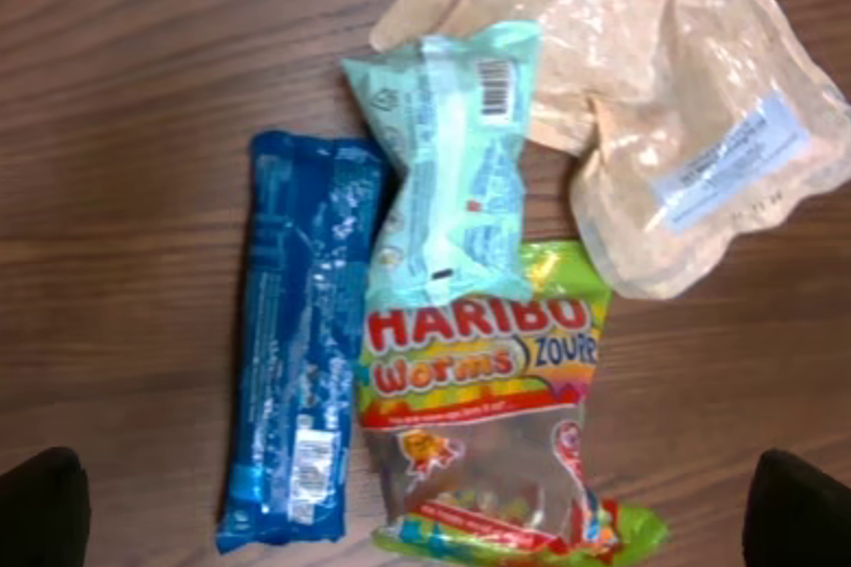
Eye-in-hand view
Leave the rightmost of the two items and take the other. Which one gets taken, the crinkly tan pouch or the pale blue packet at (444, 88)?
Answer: the pale blue packet
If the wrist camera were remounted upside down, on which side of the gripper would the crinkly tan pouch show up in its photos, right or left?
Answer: left
